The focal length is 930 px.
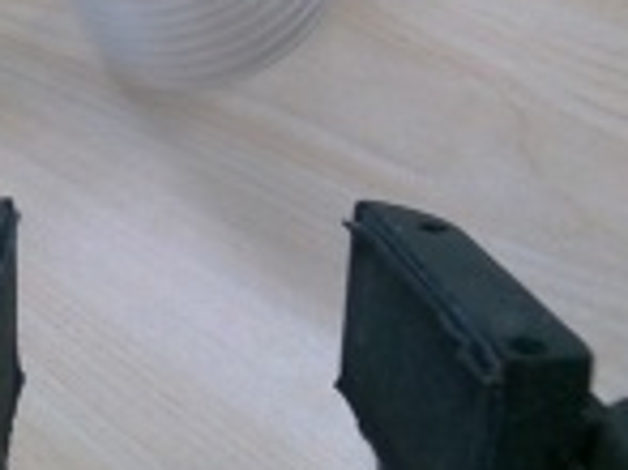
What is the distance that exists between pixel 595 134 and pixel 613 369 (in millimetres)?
52

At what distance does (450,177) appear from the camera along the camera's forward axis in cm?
20.9

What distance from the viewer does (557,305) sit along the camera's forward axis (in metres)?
0.19

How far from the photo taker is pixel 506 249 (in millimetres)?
197

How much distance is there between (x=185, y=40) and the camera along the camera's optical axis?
220mm

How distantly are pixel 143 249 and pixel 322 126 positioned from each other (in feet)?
0.17

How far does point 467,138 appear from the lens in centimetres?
21.2

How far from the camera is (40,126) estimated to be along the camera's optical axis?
23.9cm

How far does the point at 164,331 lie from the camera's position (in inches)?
7.93

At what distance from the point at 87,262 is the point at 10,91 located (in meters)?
0.07

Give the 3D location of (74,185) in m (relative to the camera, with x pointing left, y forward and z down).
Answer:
(0.060, 0.227, -0.012)

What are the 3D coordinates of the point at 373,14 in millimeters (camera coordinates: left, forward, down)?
(-14, 236, -54)

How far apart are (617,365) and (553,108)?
0.06m

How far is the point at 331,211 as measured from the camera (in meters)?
0.21

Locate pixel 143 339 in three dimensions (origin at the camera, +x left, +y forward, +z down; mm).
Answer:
(37, 202, 23)

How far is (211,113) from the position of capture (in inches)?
9.06
